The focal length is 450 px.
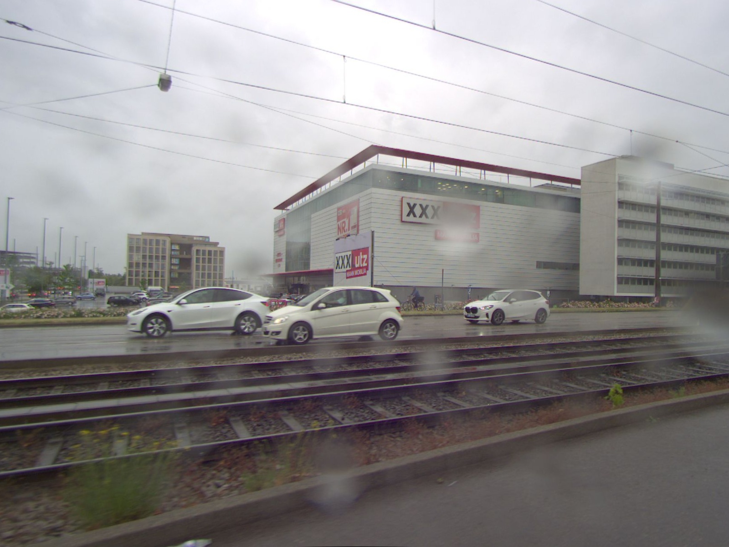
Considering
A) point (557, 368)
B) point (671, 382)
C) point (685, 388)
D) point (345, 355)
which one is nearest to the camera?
point (685, 388)

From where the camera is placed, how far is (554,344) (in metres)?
13.2

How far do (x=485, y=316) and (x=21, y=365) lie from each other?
1696 centimetres

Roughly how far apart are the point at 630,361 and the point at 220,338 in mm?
11850

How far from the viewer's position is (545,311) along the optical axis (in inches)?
854

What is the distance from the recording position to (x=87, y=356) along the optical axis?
9.09 metres

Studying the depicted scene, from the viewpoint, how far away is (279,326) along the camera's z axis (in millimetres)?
12882

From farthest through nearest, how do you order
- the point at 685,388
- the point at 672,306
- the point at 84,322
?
the point at 672,306
the point at 84,322
the point at 685,388

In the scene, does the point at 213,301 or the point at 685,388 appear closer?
the point at 685,388

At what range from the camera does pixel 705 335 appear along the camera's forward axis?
1581cm

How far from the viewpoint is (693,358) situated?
10892mm

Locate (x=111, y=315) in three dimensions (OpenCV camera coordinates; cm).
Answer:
(-1272, 201, 2230)

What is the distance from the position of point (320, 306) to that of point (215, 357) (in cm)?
344

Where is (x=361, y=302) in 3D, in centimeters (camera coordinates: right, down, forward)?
(-10, 81, 1315)

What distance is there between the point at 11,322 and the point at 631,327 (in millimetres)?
26455

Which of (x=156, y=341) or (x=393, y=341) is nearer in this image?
(x=393, y=341)

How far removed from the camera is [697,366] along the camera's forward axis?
33.1 feet

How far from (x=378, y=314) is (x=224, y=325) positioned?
5.45 metres

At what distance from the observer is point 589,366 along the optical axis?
923 centimetres

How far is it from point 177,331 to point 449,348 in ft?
28.9

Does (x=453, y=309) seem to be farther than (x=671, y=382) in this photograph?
Yes

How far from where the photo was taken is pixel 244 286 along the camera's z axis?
1570cm

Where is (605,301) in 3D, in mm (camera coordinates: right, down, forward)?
(24424, 2687, 45865)
